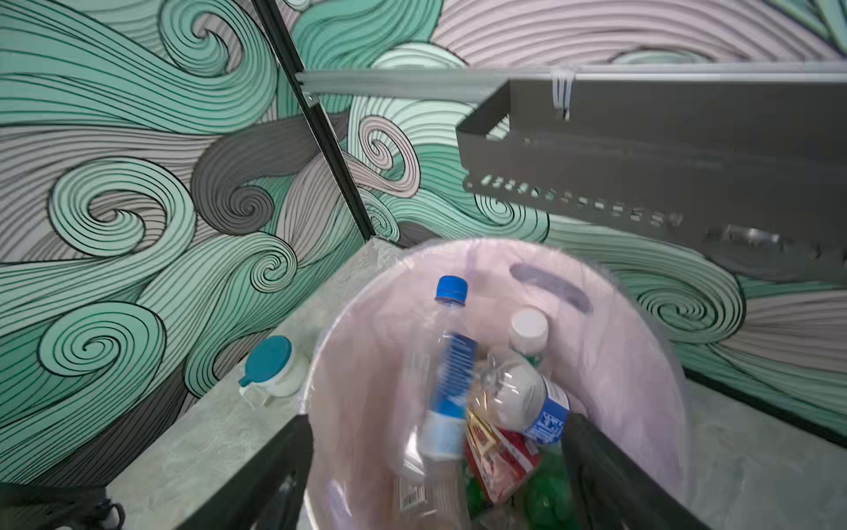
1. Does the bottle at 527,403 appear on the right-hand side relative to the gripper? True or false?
true
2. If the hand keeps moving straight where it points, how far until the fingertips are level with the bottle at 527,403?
12.3 centimetres
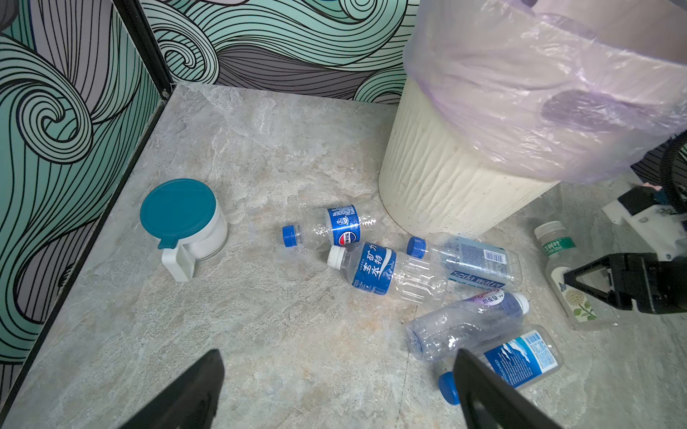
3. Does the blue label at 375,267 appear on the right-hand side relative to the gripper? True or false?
true
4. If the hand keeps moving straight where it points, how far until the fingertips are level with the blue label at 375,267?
19.7 centimetres
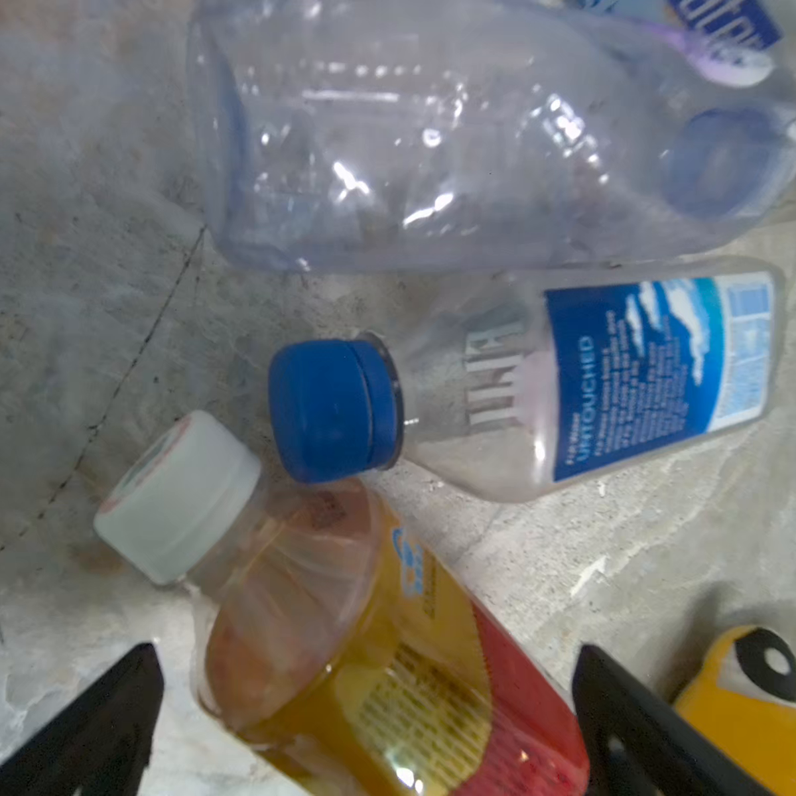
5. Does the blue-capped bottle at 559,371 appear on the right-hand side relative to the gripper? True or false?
true
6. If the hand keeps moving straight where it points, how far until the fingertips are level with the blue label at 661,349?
4.0 centimetres
